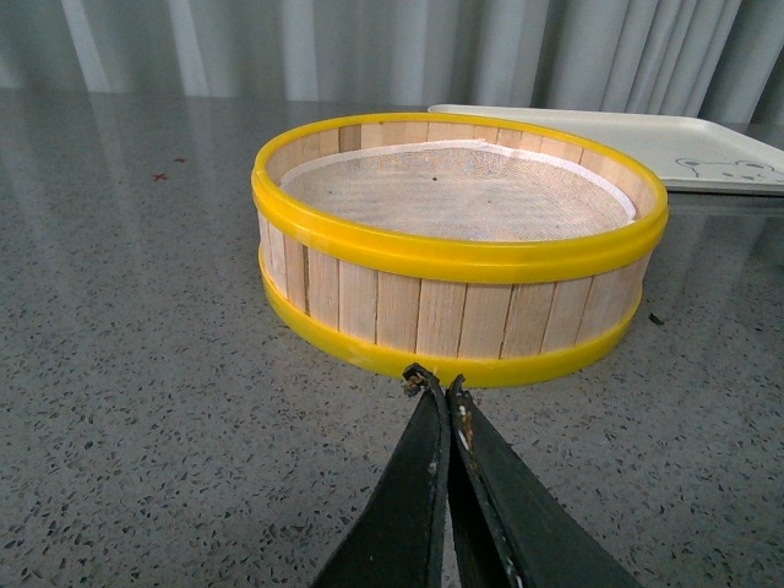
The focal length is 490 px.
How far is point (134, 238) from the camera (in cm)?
31.1
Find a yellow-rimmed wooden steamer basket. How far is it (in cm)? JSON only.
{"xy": [502, 312], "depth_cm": 19.1}
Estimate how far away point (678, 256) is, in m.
0.33
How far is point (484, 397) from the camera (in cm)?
20.6
